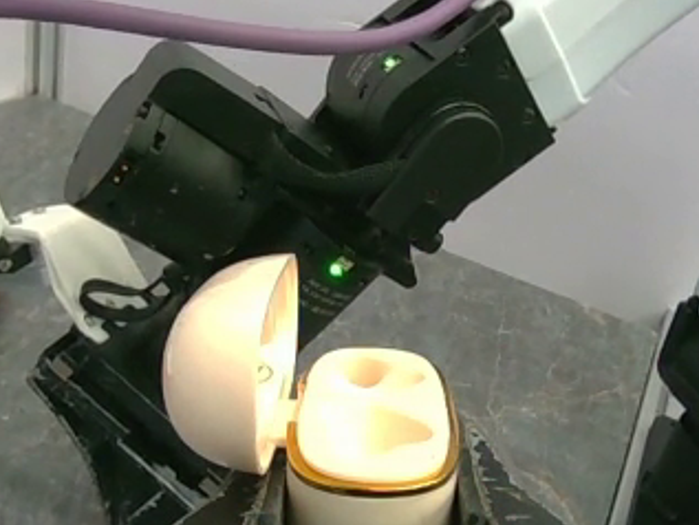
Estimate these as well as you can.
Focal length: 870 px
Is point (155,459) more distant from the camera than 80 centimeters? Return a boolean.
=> False
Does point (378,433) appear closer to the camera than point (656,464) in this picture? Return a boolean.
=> True
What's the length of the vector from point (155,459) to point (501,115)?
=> 20.2 centimeters
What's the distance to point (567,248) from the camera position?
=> 82.1 centimeters
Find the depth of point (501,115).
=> 31.7 centimeters
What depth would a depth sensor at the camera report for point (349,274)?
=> 33.5 centimeters
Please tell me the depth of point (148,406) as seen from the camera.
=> 35.7 centimeters
